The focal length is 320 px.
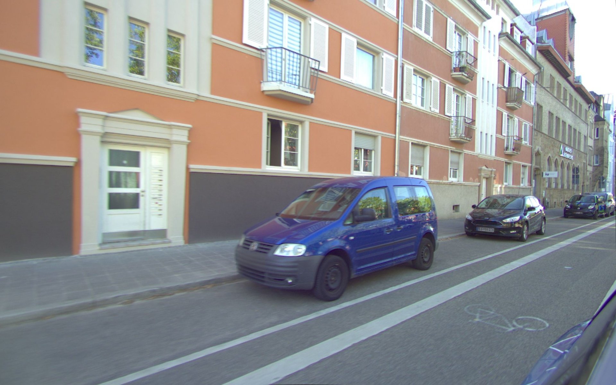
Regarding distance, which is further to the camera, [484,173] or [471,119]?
[484,173]

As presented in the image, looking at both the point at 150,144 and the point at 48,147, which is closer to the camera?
the point at 48,147

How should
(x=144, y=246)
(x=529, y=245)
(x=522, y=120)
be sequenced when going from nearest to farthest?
(x=144, y=246), (x=529, y=245), (x=522, y=120)

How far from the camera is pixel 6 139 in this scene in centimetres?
550

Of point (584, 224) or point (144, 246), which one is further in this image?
point (584, 224)

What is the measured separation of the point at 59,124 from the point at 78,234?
203 centimetres

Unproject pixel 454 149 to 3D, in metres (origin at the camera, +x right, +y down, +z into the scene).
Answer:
(7.88, -1.98, 16.71)

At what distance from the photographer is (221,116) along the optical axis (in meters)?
8.06

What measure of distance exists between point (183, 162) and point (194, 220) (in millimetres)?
1356

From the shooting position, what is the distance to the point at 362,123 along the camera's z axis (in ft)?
38.1

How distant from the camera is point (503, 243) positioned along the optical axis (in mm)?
9280

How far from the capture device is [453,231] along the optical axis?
11.4m

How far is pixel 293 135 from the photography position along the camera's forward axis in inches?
388

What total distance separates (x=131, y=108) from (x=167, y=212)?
7.70 ft

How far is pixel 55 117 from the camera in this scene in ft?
19.4

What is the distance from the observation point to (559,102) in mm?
29926

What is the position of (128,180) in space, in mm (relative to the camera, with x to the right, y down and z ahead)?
(-3846, -181, 6973)

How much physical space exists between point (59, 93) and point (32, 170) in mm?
1453

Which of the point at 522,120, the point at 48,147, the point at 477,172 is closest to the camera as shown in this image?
the point at 48,147

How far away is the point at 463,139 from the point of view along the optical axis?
54.1ft

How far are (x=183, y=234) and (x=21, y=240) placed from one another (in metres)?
2.87

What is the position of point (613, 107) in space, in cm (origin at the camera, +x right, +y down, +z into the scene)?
(5023, -1259, 5161)

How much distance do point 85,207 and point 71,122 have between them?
159 centimetres
